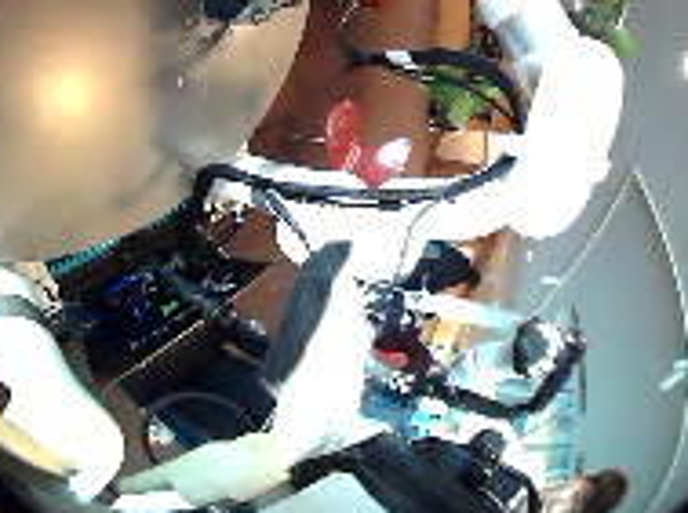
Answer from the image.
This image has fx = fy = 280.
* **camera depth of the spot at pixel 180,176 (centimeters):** 37
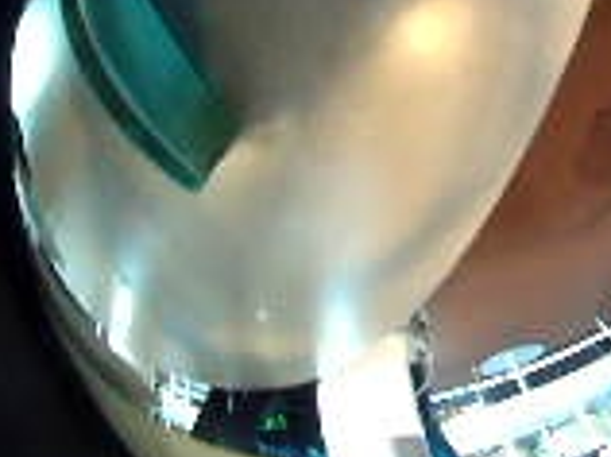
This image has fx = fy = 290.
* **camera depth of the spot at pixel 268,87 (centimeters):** 9
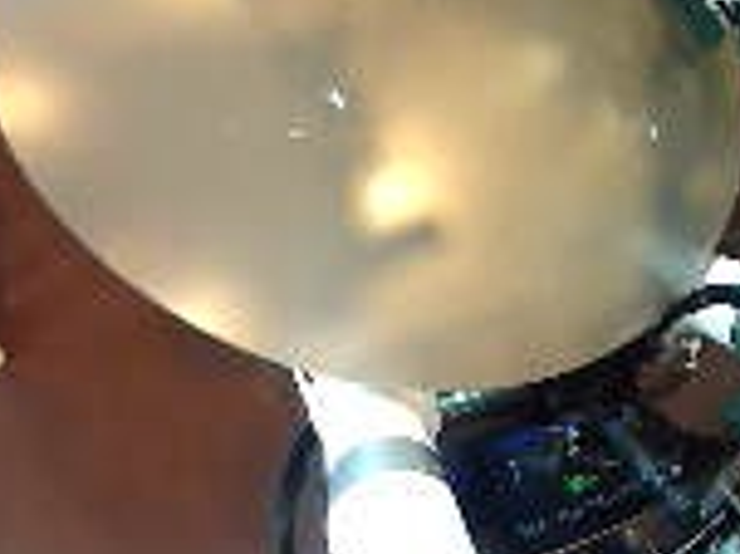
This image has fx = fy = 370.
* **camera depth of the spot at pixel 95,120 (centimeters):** 23
